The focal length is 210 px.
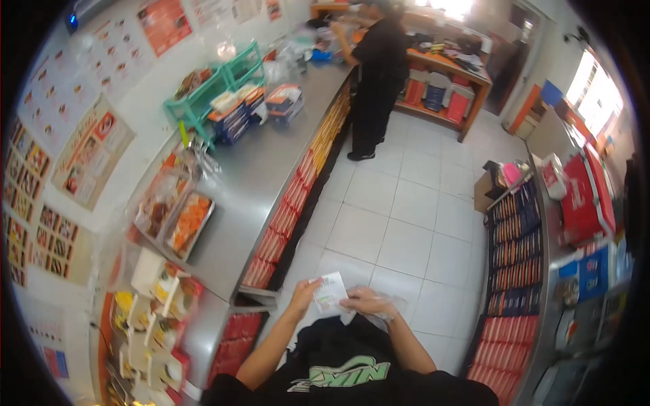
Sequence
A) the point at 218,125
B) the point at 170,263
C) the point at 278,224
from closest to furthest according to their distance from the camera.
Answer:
the point at 170,263 < the point at 218,125 < the point at 278,224

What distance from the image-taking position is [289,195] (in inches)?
47.07

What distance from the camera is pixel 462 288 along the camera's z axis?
3.994ft

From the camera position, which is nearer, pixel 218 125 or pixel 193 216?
pixel 193 216

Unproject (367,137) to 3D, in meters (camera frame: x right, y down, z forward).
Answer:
(0.414, -0.607, 1.779)

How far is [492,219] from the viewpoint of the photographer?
1.316 m

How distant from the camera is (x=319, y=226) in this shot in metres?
1.571

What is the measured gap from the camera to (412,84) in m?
1.700

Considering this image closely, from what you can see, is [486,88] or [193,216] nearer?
[193,216]

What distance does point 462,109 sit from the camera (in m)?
1.743

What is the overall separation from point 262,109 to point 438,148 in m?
1.732

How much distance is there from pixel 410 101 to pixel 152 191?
91.32 inches

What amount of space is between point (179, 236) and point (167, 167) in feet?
1.374

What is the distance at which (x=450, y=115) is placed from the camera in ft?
5.912

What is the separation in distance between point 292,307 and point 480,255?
157.5cm

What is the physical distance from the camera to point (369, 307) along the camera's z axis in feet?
1.398

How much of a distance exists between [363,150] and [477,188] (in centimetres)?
117.4

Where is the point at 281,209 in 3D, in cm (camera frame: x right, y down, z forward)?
(-22.3, 2.7, 114.8)

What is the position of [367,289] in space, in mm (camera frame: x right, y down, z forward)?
(111, 204, 460)

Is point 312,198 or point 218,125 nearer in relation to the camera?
point 218,125

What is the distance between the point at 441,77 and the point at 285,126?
1.907m

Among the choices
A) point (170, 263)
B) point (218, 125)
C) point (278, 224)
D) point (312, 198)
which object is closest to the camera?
point (170, 263)

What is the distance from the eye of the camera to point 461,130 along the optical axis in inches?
70.18
